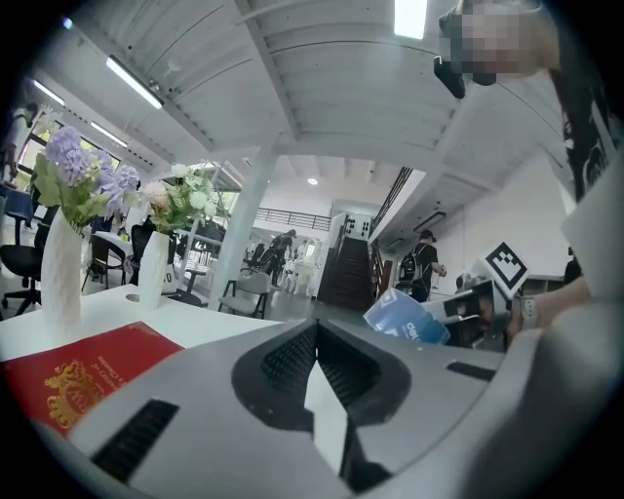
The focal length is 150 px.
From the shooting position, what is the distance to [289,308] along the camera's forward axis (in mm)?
2398

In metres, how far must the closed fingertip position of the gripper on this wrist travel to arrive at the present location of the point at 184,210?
0.388

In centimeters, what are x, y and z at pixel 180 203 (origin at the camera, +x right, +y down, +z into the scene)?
(-30.7, -10.4, 26.3)

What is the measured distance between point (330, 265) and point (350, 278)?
1756 millimetres

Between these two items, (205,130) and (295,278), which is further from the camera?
(295,278)

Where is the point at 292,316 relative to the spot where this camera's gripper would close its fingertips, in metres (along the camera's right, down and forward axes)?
(-0.319, 0.967, 1.963)

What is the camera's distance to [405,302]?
126 millimetres

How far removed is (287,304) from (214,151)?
3.318 meters

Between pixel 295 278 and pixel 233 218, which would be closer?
pixel 233 218

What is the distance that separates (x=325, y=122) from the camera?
162.2 cm

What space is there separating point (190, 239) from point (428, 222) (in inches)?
161.99

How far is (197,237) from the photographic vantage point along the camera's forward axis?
140.5cm

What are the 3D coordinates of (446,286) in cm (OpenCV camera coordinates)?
(271.5, 77.9, 237.2)

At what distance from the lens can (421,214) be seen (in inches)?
123.78

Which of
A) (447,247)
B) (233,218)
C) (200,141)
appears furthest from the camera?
(447,247)

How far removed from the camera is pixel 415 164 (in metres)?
1.590

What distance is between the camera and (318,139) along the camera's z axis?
182.7 cm

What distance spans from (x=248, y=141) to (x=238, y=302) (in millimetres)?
2526

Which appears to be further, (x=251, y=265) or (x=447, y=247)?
(x=251, y=265)

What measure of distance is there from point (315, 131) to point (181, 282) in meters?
2.572

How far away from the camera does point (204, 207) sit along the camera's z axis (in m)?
0.295

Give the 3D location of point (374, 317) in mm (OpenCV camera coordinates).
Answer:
(63, 72, 138)

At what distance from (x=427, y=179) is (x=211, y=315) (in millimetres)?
2773

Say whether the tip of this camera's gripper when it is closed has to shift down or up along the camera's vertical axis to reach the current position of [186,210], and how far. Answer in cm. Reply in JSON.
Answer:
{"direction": "up", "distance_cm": 14.5}

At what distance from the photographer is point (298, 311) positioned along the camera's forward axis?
2361 mm

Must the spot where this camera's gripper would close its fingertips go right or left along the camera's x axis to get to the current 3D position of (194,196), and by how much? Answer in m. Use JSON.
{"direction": "left", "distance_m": 0.277}

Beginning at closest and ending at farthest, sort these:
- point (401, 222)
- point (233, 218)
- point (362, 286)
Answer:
point (233, 218) → point (401, 222) → point (362, 286)
